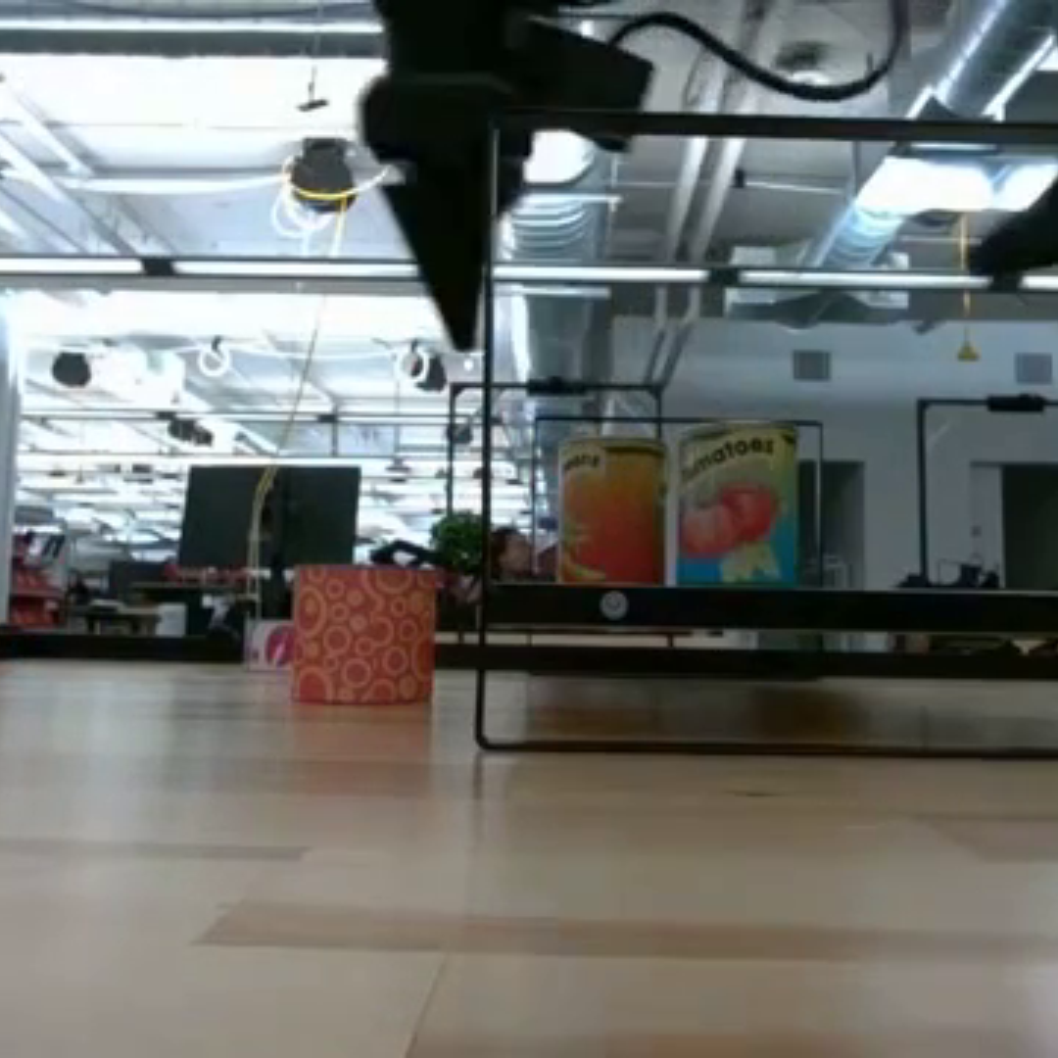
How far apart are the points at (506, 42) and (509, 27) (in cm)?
0.6
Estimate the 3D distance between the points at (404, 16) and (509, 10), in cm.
4.2
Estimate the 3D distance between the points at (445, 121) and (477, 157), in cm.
5.8
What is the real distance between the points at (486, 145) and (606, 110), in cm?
8.7
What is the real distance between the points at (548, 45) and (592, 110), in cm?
3.0
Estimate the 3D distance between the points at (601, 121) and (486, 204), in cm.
5.7
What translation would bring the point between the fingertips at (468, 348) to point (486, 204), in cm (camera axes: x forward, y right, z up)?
-3.6, 1.1, 5.3
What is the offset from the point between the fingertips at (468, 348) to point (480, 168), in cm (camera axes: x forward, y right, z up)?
-5.1, 0.9, 6.2
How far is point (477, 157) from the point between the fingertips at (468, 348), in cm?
8.5
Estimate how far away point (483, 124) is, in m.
0.323
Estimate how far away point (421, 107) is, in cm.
32.1
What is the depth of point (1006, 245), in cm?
41.9
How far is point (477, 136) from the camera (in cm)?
32.4
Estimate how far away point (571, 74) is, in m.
0.384
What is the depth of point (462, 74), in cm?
32.0
